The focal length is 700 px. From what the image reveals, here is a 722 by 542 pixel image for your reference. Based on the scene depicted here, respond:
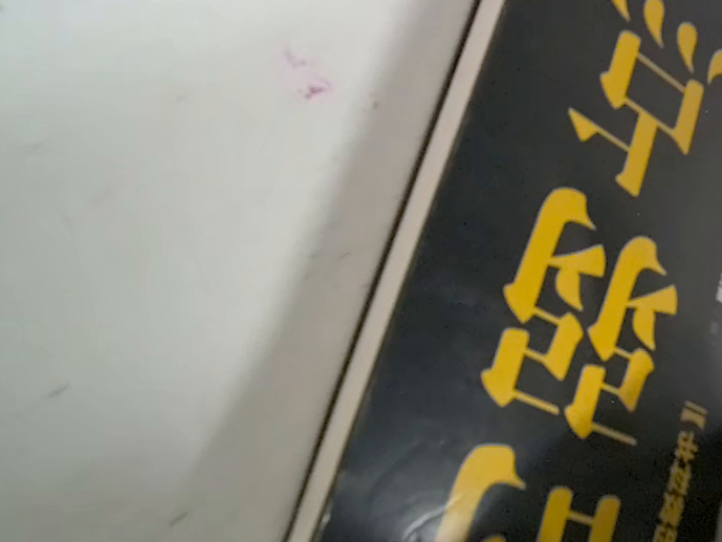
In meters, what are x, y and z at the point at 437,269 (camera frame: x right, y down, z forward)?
(0.010, 0.000, 0.094)

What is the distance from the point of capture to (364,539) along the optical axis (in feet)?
0.293

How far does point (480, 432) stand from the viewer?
0.095 meters

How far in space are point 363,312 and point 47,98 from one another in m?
0.041

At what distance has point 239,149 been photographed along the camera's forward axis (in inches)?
3.68

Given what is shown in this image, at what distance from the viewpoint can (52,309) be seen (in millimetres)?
88

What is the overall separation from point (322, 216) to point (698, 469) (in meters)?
0.072

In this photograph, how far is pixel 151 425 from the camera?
0.090m

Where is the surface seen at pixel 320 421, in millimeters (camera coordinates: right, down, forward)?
(-4, 18, 95)

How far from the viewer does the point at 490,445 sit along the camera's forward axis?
9.6 cm

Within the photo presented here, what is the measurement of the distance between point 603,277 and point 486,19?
4.0cm

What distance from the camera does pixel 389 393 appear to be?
3.59 inches

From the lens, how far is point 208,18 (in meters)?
0.093

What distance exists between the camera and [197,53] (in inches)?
3.64

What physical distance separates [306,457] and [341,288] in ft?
0.066

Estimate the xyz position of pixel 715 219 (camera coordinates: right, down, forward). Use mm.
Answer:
(60, -8, 110)

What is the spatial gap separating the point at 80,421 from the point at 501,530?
0.051 m
